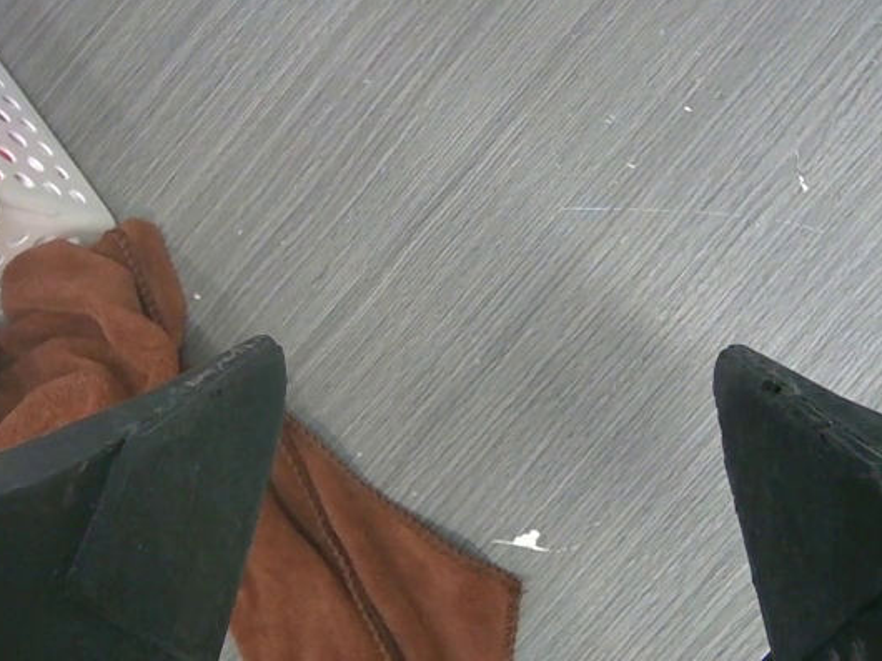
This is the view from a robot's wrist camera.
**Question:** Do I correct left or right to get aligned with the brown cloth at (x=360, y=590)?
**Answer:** left

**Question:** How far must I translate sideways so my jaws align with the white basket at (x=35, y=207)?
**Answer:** 19 cm to the left

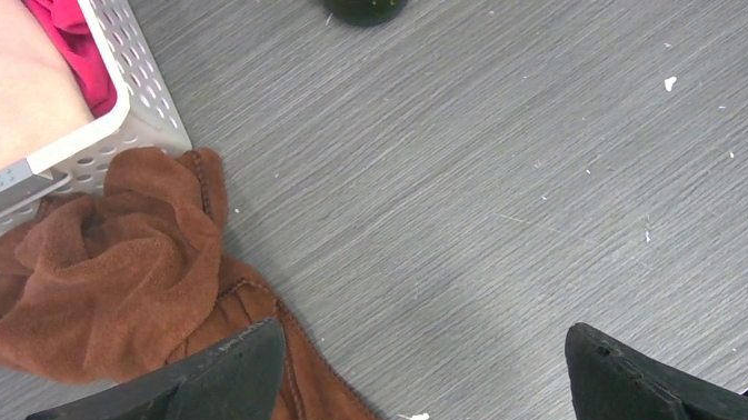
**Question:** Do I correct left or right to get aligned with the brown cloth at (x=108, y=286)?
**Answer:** left

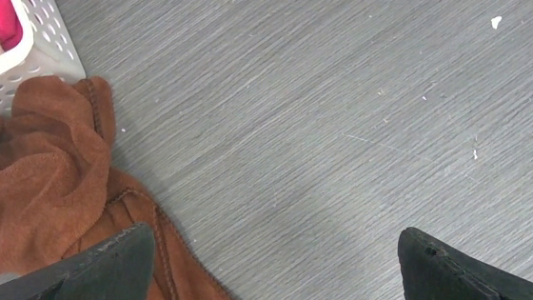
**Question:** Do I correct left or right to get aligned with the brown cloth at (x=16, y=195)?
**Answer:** left

